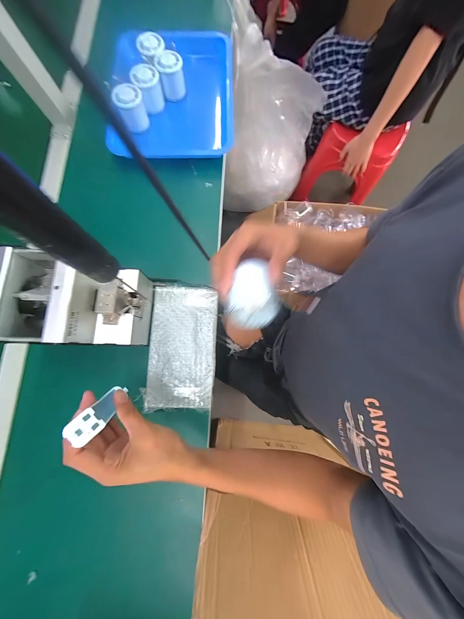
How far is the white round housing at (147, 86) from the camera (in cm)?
45.1
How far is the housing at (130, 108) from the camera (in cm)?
44.1
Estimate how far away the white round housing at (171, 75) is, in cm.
45.7
